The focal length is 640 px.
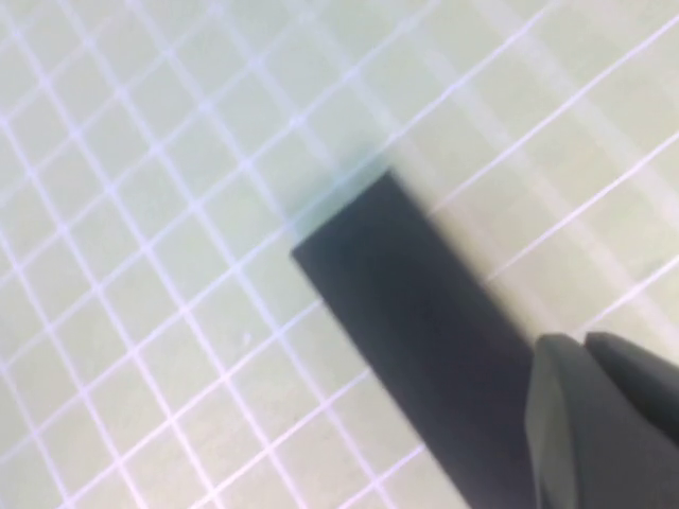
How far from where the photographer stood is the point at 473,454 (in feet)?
1.011

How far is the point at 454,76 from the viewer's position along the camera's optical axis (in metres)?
0.389

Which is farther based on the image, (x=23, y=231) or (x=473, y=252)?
(x=23, y=231)

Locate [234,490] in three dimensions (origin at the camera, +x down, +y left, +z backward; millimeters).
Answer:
(128, 59, -372)

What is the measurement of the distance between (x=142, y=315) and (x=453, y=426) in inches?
8.28

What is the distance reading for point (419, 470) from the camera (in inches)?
13.76

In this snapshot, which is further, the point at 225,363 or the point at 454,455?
the point at 225,363

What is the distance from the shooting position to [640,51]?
14.24 inches

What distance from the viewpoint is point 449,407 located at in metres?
0.315

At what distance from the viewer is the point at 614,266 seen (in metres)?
0.345

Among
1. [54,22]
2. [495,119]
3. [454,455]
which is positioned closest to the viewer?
[454,455]

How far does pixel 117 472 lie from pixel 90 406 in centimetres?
4.5

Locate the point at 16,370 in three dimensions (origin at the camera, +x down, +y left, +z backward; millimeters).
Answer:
(67, 210, -426)

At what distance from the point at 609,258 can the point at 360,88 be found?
17.9 centimetres

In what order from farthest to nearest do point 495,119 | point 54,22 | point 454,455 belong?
point 54,22 → point 495,119 → point 454,455

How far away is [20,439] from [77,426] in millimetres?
42

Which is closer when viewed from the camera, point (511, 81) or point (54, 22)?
point (511, 81)

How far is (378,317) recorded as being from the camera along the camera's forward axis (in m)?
0.334

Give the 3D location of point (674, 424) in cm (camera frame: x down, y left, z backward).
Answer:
(2.2, -4.7, -9.1)

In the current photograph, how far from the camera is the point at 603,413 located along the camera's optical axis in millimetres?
88

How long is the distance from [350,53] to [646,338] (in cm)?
24.2

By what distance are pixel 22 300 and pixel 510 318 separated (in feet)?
1.048

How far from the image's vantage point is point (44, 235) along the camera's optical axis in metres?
0.444
